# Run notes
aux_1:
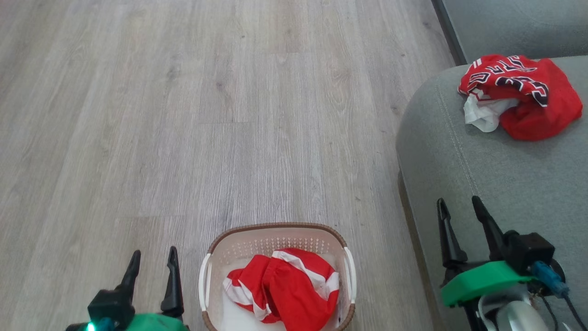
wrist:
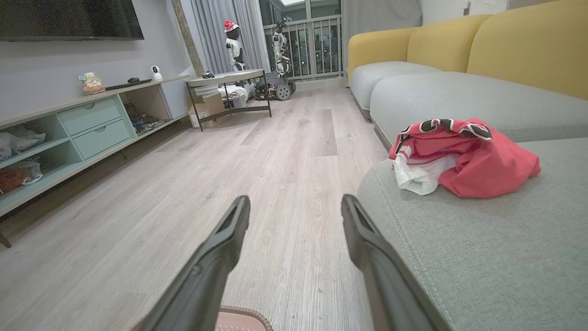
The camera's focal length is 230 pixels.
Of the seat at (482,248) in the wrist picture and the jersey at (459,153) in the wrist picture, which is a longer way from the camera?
Of the seat at (482,248) in the wrist picture and the jersey at (459,153) in the wrist picture, the one sitting further away is the jersey.

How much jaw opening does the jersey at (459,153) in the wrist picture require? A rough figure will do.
From the image, the width of the jersey at (459,153) in the wrist picture is estimated at 11 cm.

